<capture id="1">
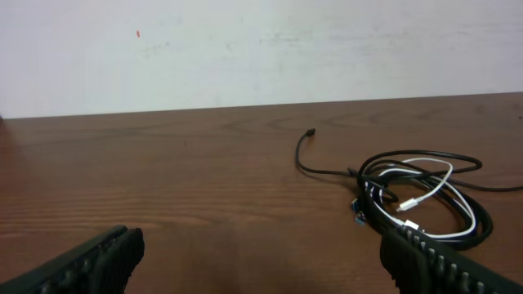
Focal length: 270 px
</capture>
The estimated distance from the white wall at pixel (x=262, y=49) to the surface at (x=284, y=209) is 35.0 centimetres.
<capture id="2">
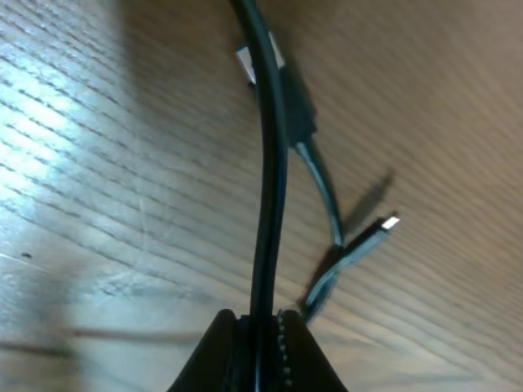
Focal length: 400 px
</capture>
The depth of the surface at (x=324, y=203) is 17.1 centimetres.
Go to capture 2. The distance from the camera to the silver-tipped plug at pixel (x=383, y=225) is 18.3 centimetres.
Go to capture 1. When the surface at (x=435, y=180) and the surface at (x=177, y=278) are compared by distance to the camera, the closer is the surface at (x=177, y=278).
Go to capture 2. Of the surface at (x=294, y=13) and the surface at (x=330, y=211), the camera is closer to the surface at (x=294, y=13).
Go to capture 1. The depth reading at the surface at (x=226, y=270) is 26.6 centimetres.
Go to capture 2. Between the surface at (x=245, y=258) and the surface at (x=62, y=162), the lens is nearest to the surface at (x=62, y=162).
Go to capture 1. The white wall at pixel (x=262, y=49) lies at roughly 54.4 centimetres from the camera.
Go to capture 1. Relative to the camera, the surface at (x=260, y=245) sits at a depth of 29.0 centimetres.
